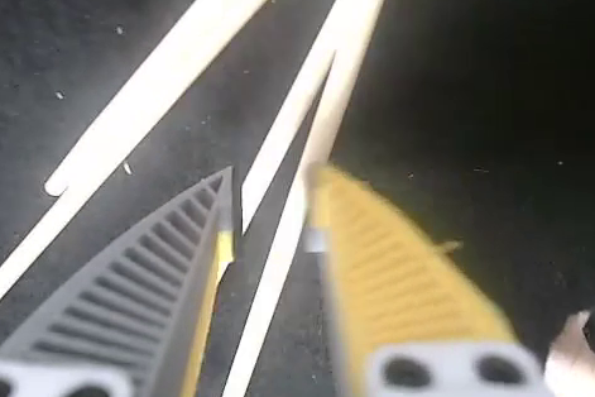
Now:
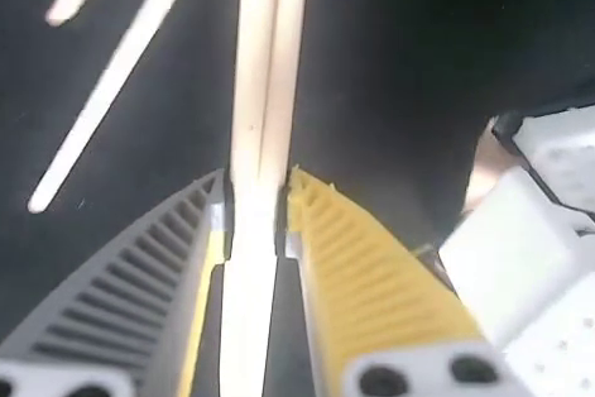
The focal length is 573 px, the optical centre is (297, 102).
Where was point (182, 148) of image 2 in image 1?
hidden
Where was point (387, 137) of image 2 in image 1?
hidden
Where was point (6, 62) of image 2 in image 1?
out of view
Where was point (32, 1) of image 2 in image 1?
[10, 165]
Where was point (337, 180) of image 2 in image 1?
hidden
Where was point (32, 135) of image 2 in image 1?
[21, 302]
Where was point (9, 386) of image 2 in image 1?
on the gripper
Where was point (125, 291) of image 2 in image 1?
on the gripper
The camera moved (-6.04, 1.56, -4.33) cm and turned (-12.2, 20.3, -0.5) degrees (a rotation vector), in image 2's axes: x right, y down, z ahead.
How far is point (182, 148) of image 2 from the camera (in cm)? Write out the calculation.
Match in image 1: hidden, so can't triangulate
Estimated depth ≈ 20.3 cm
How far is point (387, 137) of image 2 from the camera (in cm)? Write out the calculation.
Match in image 1: hidden, so can't triangulate
Estimated depth ≈ 20.7 cm
